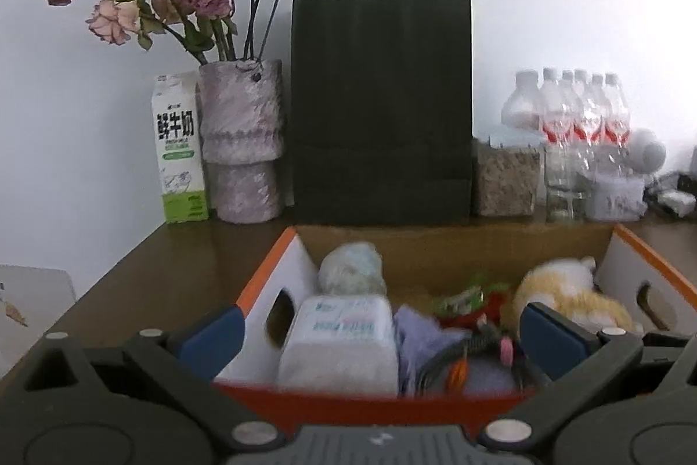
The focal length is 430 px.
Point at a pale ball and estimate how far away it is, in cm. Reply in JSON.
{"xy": [351, 269], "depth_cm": 37.3}
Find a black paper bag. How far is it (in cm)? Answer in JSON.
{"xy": [380, 107], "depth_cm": 59.5}
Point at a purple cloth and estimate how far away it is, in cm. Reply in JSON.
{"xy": [427, 339], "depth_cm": 30.2}
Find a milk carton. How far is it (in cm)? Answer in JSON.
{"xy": [177, 147], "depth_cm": 61.5}
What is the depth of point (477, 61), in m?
0.69
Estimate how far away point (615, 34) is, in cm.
66.7
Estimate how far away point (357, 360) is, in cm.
22.5
